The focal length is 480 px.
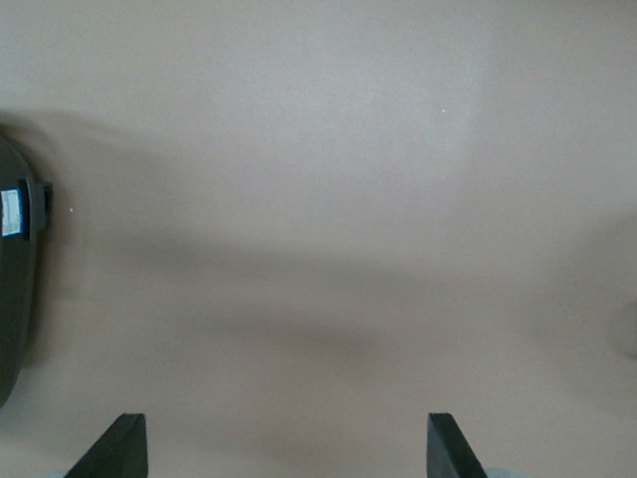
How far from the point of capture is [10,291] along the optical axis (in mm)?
482

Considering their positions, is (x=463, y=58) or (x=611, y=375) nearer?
(x=463, y=58)

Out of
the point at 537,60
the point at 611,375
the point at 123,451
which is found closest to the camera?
the point at 123,451

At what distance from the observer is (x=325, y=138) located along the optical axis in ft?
1.755

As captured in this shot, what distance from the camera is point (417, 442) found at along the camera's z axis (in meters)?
0.583

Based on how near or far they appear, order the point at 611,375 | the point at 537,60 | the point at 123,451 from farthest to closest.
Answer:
the point at 611,375 > the point at 537,60 > the point at 123,451

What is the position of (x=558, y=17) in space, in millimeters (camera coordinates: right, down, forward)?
(258, -238, 511)

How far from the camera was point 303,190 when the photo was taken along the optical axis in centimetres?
54.3

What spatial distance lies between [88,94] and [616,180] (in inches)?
23.69

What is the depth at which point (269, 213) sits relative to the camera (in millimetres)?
548

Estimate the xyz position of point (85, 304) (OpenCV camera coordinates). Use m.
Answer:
(-0.279, 0.079, 0.568)

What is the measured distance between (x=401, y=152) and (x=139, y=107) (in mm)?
297

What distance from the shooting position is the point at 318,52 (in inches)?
20.56

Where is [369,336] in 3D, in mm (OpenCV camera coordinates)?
(60, 116, 566)

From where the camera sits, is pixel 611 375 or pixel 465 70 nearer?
pixel 465 70

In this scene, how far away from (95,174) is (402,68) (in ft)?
1.201

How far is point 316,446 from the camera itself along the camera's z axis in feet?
1.924

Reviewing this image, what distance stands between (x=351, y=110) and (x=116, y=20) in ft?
0.907

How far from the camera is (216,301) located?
564 millimetres

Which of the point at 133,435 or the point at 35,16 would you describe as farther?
the point at 35,16

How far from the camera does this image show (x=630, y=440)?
1.889 feet

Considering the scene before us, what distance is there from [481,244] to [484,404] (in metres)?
0.197

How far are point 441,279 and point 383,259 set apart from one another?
0.071m
